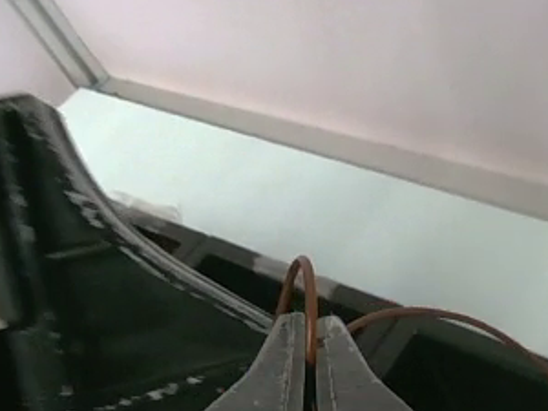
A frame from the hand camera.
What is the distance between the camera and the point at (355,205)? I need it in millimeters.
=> 446 mm
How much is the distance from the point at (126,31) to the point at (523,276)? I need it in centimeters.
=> 44.8 cm
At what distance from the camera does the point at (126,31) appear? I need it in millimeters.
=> 665 mm
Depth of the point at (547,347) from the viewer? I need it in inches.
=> 12.5 in
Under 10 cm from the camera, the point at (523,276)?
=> no
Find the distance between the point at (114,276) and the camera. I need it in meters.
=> 0.177 m
